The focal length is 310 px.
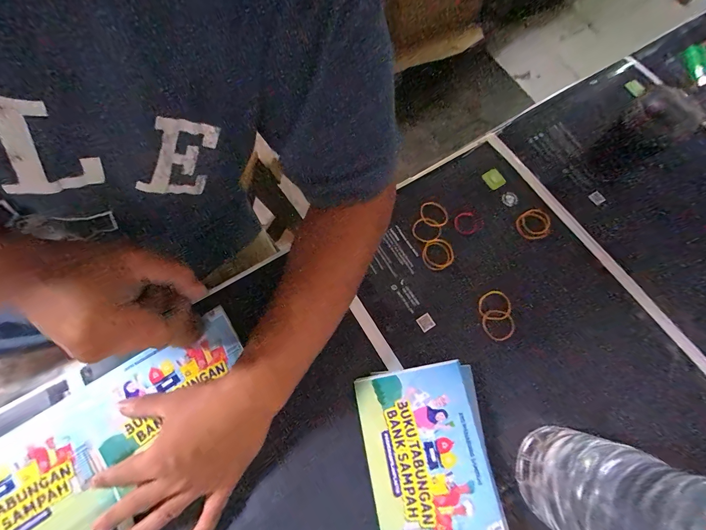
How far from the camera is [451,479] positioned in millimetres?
280

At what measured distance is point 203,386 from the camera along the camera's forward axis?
27.1 centimetres

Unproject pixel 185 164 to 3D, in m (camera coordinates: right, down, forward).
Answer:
(-0.128, -0.077, 0.234)

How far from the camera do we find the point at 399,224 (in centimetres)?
37.1

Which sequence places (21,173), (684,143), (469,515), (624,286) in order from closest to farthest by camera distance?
(21,173), (469,515), (624,286), (684,143)

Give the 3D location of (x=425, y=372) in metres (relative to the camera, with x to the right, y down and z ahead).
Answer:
(0.073, 0.109, 0.309)

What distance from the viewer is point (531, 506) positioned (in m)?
0.280

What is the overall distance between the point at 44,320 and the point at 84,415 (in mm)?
137

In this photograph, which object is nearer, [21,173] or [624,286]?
[21,173]

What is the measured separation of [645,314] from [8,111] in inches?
21.64

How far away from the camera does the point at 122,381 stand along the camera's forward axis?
0.992 feet

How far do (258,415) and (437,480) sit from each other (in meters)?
0.174

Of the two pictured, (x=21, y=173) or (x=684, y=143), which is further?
(x=684, y=143)

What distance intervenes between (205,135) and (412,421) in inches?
12.20

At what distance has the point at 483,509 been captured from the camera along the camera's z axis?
272mm

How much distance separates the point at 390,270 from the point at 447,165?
16.2 cm

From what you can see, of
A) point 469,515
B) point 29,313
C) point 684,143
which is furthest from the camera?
point 684,143

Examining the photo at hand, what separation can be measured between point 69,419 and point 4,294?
150mm

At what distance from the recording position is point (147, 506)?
262 mm

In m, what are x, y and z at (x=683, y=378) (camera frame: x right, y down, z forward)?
(0.347, 0.119, 0.320)

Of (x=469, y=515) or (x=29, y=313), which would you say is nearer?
(x=29, y=313)

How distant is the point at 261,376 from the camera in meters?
0.269

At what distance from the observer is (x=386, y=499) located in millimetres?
281
